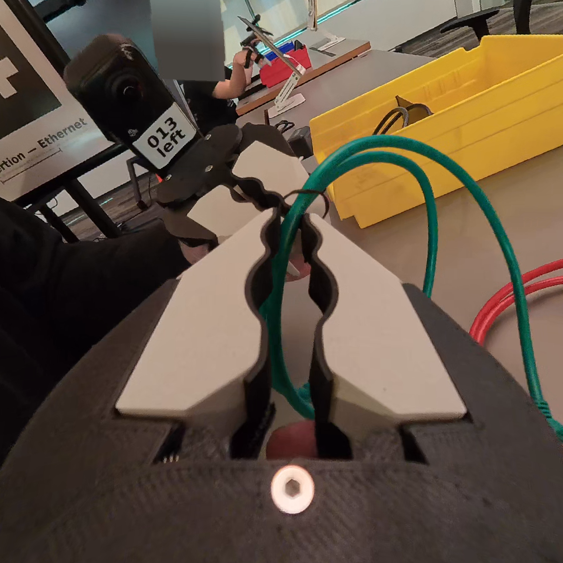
Operator: Compute the depth of the yellow bin at (462,147) in camera coordinates.
a. 783 mm
b. 170 mm
c. 365 mm
d. 79 mm
Robot: c. 365 mm
Operator: what is distance of the point at (517,309) to the camera
a. 944 mm
b. 359 mm
c. 221 mm
d. 582 mm
Robot: c. 221 mm
Operator: Which would the camera see as farther away: the point at (39,196) or the point at (221,261)?
a. the point at (221,261)
b. the point at (39,196)
Robot: b. the point at (39,196)
Operator: What depth does the camera see the point at (537,219) at?
a. 146 mm
b. 68 mm
c. 314 mm
Robot: c. 314 mm
Operator: Check if the point at (271,356) is closer to camera than the point at (495,292).
a. Yes
b. No
Robot: a. Yes
Operator: For this image, determine the depth of the point at (46,215).
a. 2975 mm
b. 5873 mm
c. 1507 mm
Robot: a. 2975 mm
Operator: What distance is there between the point at (495,292) and the yellow bin at (462,147)?
a. 333 mm
b. 179 mm
c. 620 mm
d. 1154 mm
Robot: b. 179 mm
